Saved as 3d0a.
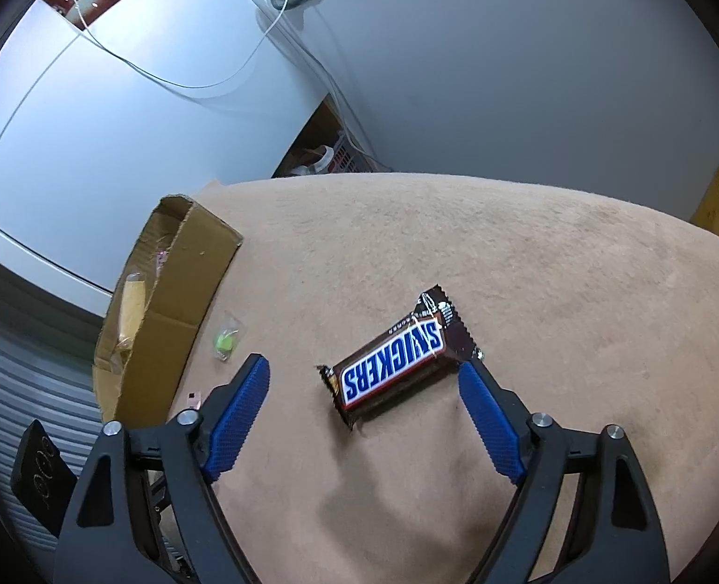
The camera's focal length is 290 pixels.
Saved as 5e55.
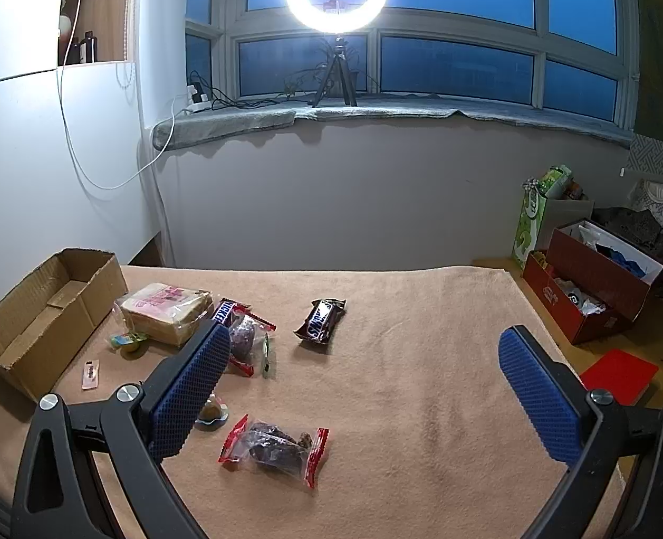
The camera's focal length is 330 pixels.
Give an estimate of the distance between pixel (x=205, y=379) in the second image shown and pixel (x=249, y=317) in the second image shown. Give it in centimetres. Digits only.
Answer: 26.2
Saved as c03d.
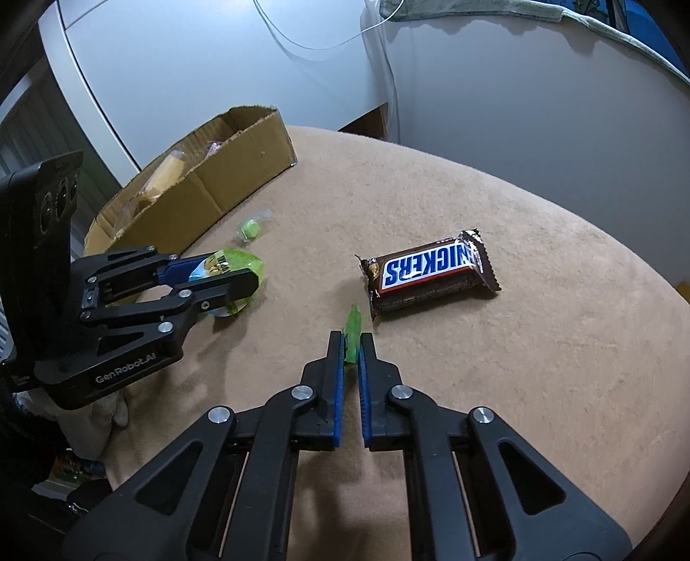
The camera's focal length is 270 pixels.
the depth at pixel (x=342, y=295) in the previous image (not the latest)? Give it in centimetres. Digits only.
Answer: 42.9
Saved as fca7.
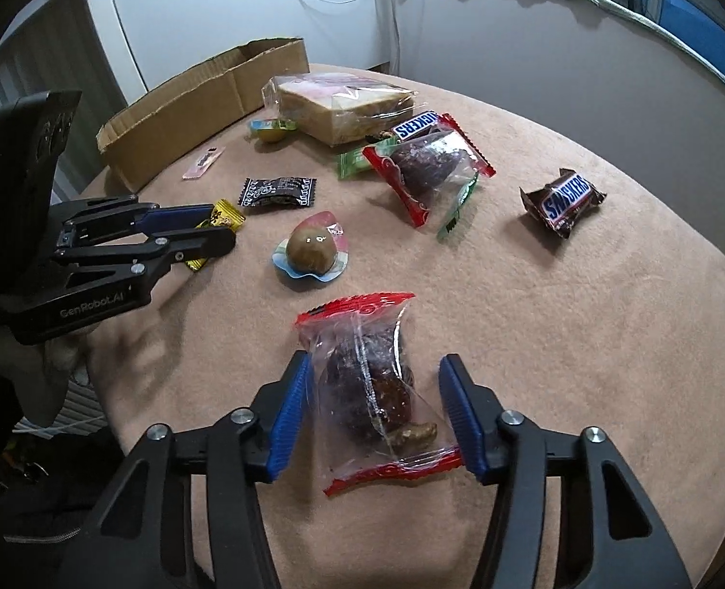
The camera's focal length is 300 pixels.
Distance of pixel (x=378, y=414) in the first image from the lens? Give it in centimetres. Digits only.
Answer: 14.0
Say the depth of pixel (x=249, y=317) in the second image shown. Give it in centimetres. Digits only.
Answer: 34.9
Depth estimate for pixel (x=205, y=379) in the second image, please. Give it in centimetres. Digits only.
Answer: 9.2
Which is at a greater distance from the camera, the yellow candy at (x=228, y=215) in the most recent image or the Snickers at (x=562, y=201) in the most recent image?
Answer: yellow candy
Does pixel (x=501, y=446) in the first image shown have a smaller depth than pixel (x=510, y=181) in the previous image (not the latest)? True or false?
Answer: true
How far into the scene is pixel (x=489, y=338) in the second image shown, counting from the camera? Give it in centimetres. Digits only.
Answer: 33.8
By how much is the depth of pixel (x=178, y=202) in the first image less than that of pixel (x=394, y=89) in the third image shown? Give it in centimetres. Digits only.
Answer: 32.2
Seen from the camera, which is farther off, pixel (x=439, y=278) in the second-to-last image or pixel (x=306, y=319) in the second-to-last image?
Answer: pixel (x=306, y=319) in the second-to-last image
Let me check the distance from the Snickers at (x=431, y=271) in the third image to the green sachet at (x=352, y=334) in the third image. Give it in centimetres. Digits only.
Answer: 5.0
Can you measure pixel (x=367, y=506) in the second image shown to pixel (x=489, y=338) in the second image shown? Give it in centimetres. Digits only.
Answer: 23.3
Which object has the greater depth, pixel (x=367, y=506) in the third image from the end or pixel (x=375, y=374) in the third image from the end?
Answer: pixel (x=375, y=374) in the third image from the end
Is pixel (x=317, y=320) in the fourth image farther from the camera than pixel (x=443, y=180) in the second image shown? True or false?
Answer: false
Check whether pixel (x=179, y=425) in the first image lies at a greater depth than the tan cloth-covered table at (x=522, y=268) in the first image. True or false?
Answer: false
